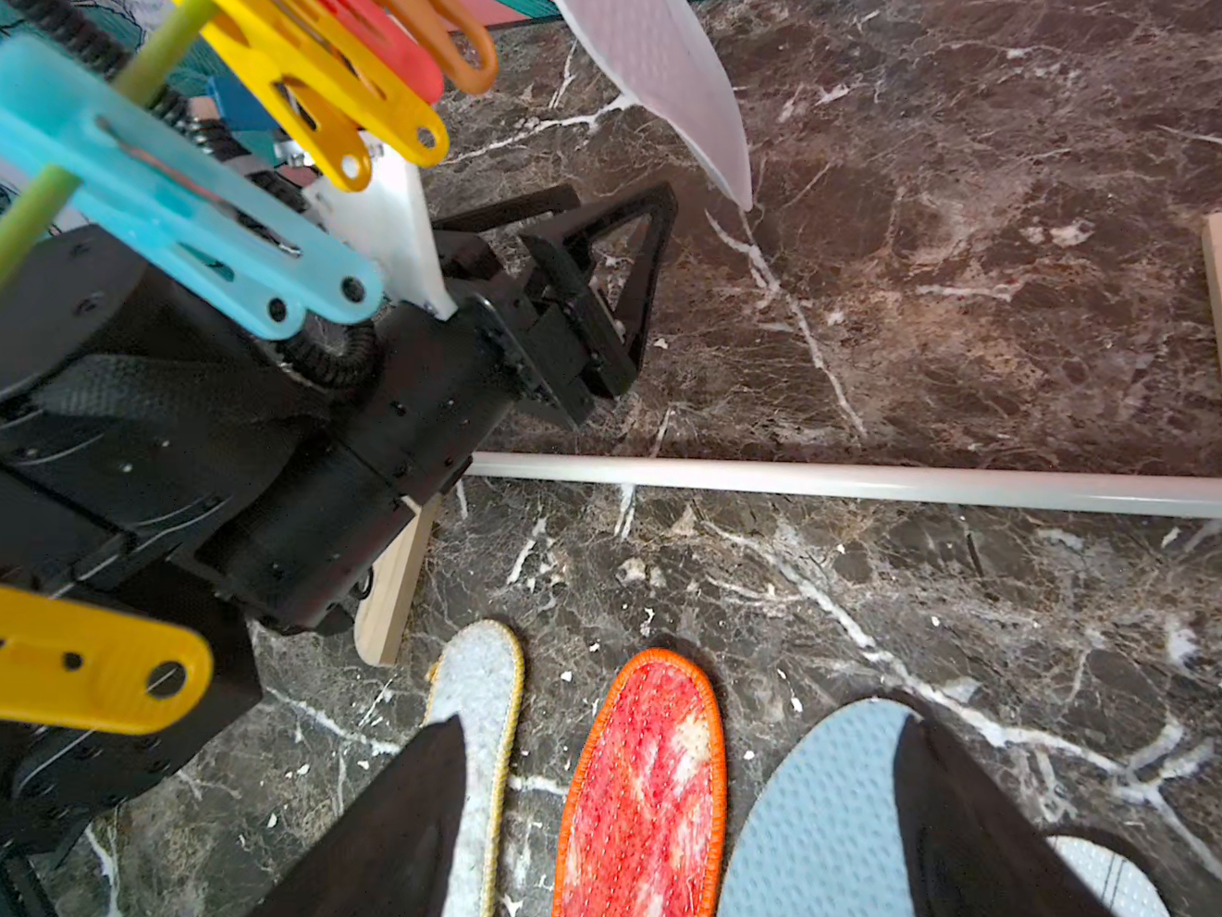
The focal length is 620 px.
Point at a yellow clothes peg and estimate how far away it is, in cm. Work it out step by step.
Location: (320, 80)
Edges: (242, 80), (319, 0)
Size in the image = √((319 - 242)² + (80 - 0)²) = 111 px
Physical size ≈ 2.2 cm
Depth = focal length × physical size / size in the image = 620 × 2.2 / 111 = 12.3 cm
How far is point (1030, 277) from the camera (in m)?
0.288
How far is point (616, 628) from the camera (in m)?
0.314
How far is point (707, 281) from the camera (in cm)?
36.6
